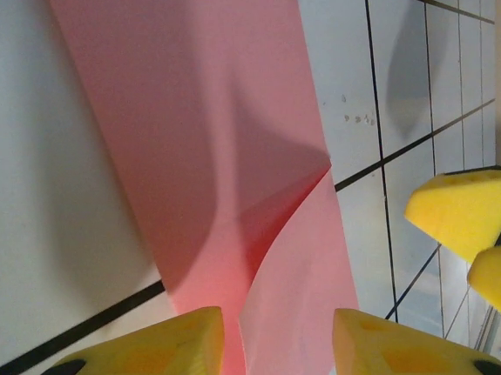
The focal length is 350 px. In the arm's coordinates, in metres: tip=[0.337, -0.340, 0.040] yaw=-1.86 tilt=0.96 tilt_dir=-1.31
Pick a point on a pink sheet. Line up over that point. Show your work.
Pink sheet: at (197, 79)
Going straight down, the gripper lands at: (208, 303)
Error right in the picture ≈ -0.007 m
Error up in the picture ≈ 0.071 m
Picture right, in the arm's axes = (cos(yaw), sin(yaw)) = (cos(-1.86), sin(-1.86)) = (-0.285, -0.958)
Picture up, in the arm's axes = (-sin(yaw), cos(yaw)) = (0.958, -0.285)
Move = error right × picture right + error up × picture up = -0.007 × (-0.285, -0.958) + 0.071 × (0.958, -0.285) = (0.070, -0.014) m
New position = tip + move = (0.337, -0.340) + (0.070, -0.014) = (0.407, -0.354) m
Length of the move = √(0.070² + (-0.014)²) = 0.071 m
Lined up to begin with (within 0.02 m)? 0.071 ≥ 0.02, so no
